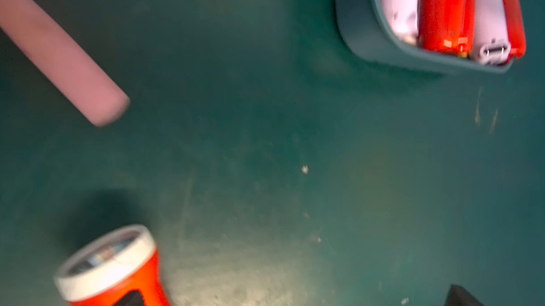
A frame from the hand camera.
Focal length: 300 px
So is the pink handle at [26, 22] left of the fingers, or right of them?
left
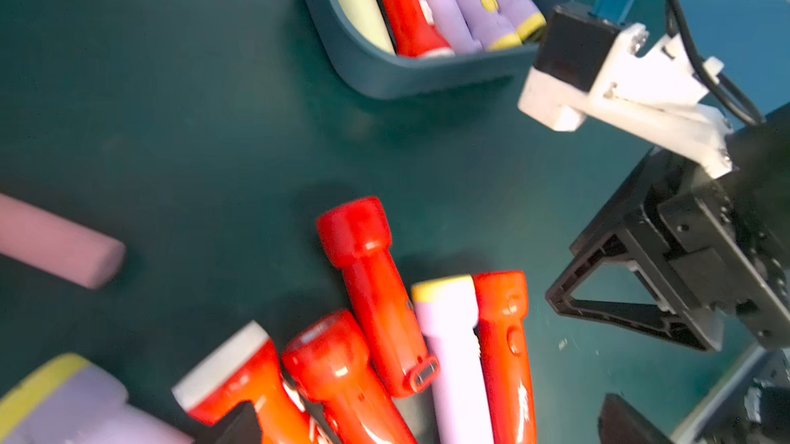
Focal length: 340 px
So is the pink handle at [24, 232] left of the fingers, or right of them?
left
